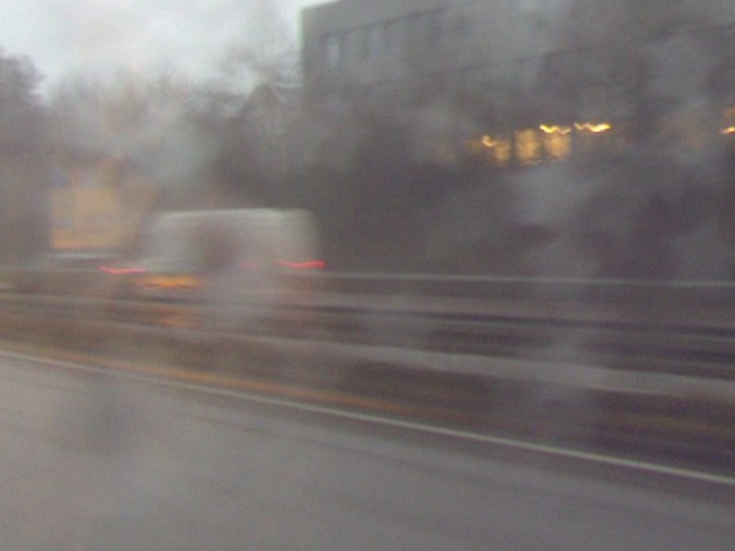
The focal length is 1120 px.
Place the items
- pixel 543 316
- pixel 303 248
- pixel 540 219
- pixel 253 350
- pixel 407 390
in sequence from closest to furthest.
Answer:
pixel 543 316
pixel 407 390
pixel 253 350
pixel 303 248
pixel 540 219

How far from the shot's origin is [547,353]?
985 cm

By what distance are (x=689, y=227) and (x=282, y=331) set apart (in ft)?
71.6

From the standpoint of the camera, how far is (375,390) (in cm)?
1163

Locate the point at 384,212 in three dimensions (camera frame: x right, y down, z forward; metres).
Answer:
(0.79, -2.40, 44.81)

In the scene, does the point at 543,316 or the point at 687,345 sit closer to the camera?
the point at 687,345

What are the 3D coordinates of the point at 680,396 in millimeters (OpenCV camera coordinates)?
(2783, 1070, 9797)

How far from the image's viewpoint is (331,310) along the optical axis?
13.5 m

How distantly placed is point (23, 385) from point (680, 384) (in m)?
8.07

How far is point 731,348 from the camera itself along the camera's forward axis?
8.22 metres

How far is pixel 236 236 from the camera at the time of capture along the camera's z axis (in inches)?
1134

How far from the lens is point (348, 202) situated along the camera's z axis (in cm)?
4892

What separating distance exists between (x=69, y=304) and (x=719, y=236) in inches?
769

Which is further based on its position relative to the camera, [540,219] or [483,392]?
[540,219]

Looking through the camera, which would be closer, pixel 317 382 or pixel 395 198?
pixel 317 382

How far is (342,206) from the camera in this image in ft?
161

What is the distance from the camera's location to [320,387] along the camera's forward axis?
12.4 metres

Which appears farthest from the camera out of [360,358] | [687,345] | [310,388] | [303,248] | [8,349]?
[303,248]

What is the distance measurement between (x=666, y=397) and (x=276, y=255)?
717 inches

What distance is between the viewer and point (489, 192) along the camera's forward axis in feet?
134

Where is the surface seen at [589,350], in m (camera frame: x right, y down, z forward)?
(1.90, 0.64, 9.55)

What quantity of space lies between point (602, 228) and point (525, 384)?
29077mm

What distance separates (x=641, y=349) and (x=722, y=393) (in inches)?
52.2
